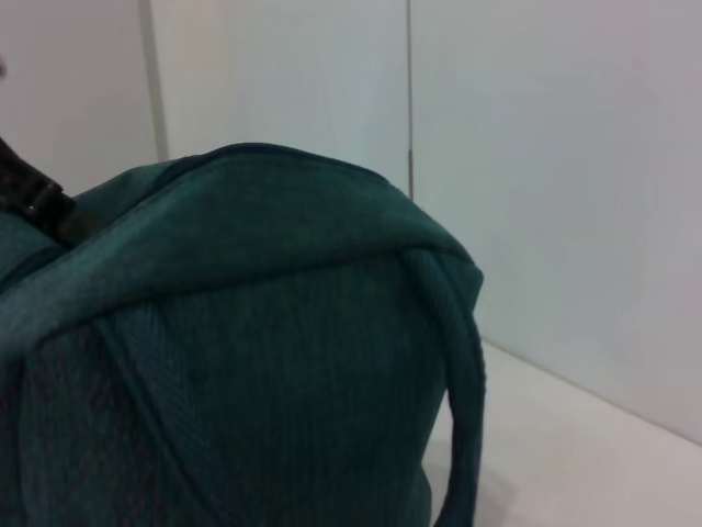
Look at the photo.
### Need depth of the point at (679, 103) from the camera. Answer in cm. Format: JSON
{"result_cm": 38.3}

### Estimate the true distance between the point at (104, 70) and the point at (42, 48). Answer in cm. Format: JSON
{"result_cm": 10.4}

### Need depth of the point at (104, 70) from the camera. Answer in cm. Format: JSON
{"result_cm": 120.0}

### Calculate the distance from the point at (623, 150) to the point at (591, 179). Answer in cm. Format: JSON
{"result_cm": 3.0}

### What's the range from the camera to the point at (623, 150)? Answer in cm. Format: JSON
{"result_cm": 41.9}

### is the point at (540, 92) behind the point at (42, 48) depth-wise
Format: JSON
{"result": false}

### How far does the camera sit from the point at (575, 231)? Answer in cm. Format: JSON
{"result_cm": 46.4}

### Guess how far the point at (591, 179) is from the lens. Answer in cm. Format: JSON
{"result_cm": 44.3}

